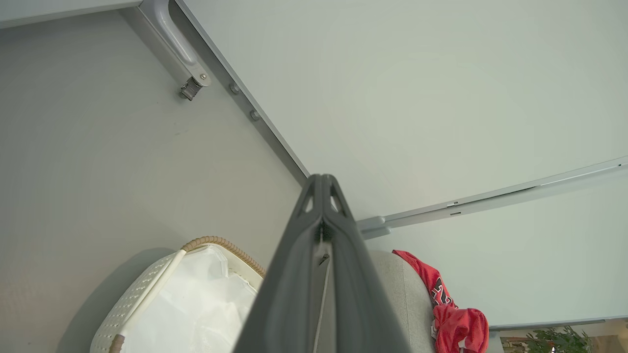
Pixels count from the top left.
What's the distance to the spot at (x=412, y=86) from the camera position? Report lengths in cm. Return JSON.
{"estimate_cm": 63.1}
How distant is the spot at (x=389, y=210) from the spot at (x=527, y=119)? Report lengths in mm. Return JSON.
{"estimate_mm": 498}
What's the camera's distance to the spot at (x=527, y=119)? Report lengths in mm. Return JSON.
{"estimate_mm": 609}
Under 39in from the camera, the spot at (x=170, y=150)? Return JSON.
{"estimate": true}
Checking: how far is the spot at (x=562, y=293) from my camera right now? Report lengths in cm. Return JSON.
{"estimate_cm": 101.2}
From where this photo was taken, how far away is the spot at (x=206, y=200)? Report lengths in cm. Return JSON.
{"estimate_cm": 59.4}
